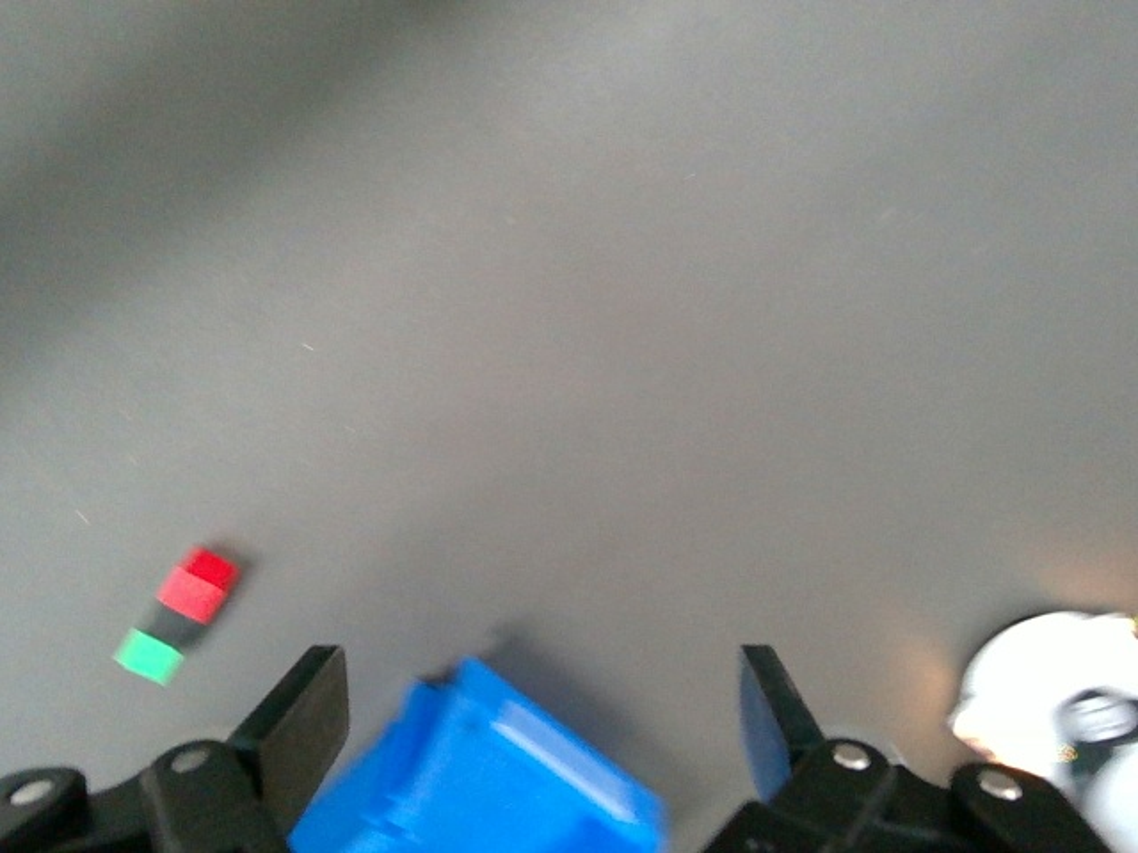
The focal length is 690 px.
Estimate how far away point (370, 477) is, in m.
0.55
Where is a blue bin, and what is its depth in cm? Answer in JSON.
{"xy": [475, 772], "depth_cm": 62.5}
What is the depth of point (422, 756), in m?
0.50
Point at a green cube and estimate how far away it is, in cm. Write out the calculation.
Location: (144, 656)
Edge pixels: (122, 644), (174, 671)
Size in pixels = √((174 - 122)² + (671 - 644)²) = 59 px
Real size ≈ 4.7 cm
Depth = focal length × real size / size in pixels = 690 × 4.7 / 59 = 55.0 cm
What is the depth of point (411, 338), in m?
0.52
